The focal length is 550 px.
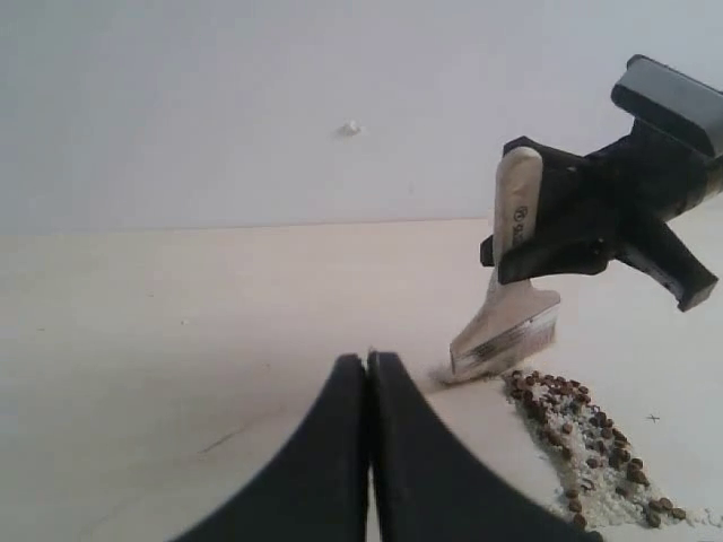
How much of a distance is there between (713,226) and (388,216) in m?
0.457

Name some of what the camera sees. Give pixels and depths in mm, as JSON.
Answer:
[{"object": "beans", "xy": [569, 431], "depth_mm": 409}, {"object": "brush", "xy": [508, 328], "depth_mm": 416}]

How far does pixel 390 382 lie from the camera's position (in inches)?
3.94

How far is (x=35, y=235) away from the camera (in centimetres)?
66.4

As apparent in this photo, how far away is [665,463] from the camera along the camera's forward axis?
1.270 feet

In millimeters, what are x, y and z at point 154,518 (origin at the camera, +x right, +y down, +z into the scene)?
(-120, 160, 330)

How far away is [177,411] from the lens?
1.342 feet

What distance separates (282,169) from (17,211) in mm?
309

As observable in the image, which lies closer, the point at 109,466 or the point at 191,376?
the point at 109,466

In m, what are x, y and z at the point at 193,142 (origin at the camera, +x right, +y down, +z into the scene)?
(-0.194, -0.121, 0.653)

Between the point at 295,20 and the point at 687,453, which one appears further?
the point at 295,20

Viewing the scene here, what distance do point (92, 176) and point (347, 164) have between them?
30.0 cm

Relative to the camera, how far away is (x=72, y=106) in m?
0.611

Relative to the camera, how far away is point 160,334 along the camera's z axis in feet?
1.623

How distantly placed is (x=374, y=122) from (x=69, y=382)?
43.3 cm

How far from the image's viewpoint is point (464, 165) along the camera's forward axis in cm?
73.4

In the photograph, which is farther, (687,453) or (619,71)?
(619,71)

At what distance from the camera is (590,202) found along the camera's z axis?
0.314m
